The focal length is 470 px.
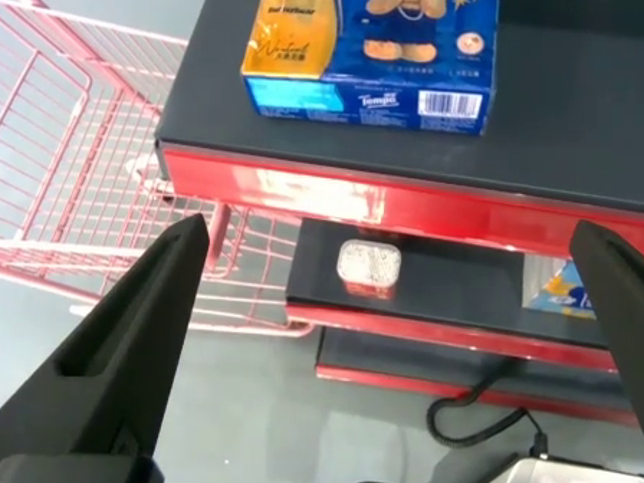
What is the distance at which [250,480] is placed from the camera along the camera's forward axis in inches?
47.22

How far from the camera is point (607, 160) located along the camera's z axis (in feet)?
1.032

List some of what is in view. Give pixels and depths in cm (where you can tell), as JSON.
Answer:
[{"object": "blue box", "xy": [373, 46], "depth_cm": 30.8}, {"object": "red wire cart", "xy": [26, 147]}, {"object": "blue printed pack", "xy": [559, 288], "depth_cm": 58.7}, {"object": "small silver packet", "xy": [368, 266], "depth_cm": 67.4}]

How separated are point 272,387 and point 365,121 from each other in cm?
104.8

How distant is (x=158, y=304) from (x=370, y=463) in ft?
3.958

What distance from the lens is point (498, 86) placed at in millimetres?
347

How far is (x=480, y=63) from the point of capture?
292mm

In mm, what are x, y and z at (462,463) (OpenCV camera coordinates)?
(341, 545, 1129)

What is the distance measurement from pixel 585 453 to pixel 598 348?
55.0 centimetres

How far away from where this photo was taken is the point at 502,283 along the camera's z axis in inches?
28.30

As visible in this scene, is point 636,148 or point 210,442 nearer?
point 636,148

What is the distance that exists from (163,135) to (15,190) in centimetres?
143.9

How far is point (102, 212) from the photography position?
132.7cm

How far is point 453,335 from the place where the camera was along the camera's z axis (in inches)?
28.23

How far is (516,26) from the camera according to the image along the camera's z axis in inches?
14.39

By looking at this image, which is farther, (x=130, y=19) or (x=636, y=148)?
(x=130, y=19)

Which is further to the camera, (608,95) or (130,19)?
(130,19)

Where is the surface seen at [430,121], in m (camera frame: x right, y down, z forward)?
(0.074, -0.082, 0.324)
